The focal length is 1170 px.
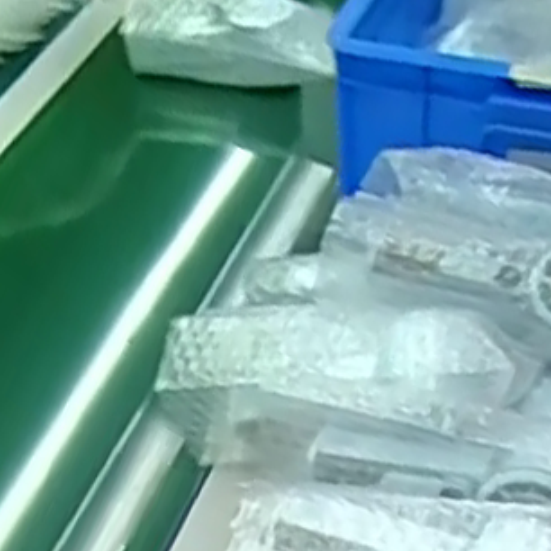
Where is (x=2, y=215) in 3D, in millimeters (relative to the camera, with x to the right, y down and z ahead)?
(-275, -60, 1186)

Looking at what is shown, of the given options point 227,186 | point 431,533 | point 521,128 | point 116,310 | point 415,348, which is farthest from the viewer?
point 116,310

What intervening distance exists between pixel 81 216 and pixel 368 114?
1.499 feet

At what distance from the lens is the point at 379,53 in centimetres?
78.4

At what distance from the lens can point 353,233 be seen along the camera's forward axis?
681 millimetres

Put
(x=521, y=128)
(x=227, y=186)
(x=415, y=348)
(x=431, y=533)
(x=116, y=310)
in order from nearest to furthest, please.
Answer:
(x=431, y=533) < (x=415, y=348) < (x=521, y=128) < (x=227, y=186) < (x=116, y=310)

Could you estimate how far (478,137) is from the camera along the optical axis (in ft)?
2.611

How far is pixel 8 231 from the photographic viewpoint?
1.198 metres

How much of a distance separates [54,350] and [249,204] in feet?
0.971

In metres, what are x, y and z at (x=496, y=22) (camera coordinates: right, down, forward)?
(0.141, -0.161, 0.777)

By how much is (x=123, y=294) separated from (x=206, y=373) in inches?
22.48

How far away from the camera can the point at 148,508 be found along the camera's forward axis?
70.6cm

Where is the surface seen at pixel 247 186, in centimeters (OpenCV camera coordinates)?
(-2.7, -8.3, 112.0)

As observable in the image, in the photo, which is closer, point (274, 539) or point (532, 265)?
point (274, 539)

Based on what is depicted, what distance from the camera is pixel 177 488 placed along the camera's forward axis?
2.372 ft

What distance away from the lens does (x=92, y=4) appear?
1046mm

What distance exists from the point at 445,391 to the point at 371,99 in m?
0.268

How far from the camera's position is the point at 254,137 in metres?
1.093

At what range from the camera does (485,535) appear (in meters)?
0.563

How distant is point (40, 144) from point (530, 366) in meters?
0.618

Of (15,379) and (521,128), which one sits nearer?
(521,128)

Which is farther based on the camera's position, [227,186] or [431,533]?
[227,186]

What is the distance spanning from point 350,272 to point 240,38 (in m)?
0.392
